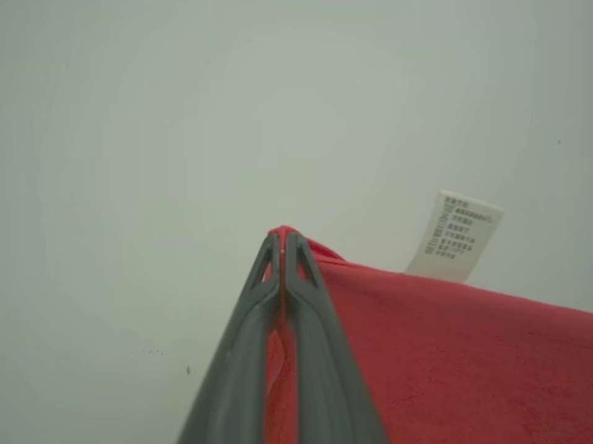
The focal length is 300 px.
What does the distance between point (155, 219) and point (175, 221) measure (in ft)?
0.067

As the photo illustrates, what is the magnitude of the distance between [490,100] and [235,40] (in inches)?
13.76

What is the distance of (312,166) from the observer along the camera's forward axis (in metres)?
0.375

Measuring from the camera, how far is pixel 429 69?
409 millimetres

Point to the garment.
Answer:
[469,345]

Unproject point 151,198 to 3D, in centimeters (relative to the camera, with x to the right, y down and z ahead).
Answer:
(-14.9, -2.4, 30.1)

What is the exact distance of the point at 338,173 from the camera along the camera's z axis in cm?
38.8

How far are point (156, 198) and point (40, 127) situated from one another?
132 millimetres

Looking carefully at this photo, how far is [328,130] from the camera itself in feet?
1.257

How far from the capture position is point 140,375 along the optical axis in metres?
0.290

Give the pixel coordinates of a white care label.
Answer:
(456, 234)

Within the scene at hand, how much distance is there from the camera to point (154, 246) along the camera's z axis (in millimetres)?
301

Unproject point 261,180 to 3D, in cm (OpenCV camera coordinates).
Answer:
(-4.0, -4.8, 34.7)

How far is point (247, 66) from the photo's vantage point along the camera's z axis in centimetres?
35.9

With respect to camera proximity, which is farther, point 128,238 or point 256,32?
point 256,32

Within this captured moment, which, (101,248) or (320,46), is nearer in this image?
(101,248)

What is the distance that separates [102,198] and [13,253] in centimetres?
9.6

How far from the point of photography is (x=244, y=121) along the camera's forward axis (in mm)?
351
